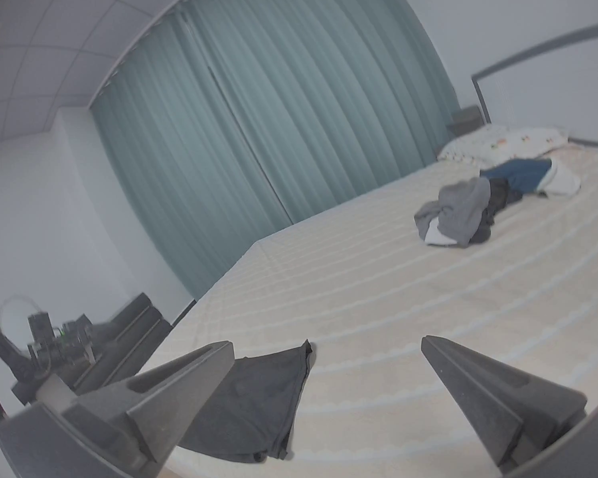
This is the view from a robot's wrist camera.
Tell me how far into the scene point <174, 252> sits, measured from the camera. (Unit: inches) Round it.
86 inches.
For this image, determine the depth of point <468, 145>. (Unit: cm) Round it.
80 centimeters.
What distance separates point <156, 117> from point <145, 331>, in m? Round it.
2.08 meters.
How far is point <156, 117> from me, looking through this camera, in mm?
1634 millimeters.
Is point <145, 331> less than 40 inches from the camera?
Nope.
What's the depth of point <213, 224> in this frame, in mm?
1961 millimeters.
